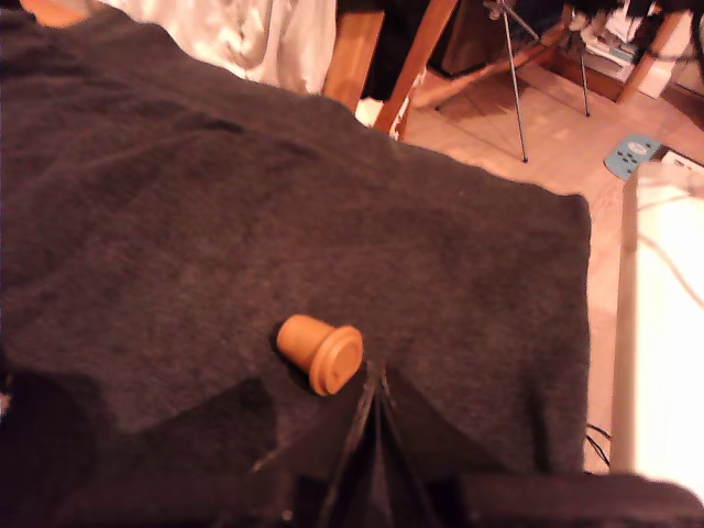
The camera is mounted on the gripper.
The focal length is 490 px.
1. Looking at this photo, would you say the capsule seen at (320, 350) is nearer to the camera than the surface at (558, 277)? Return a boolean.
true
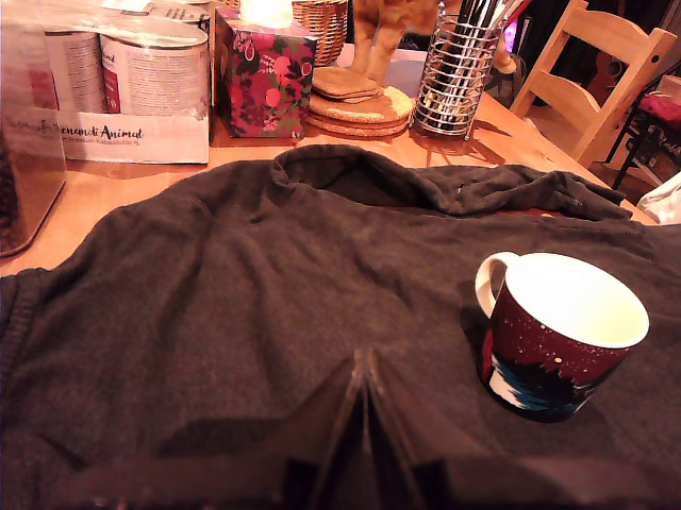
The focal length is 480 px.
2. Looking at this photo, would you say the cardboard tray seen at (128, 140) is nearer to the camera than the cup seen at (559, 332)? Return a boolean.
false
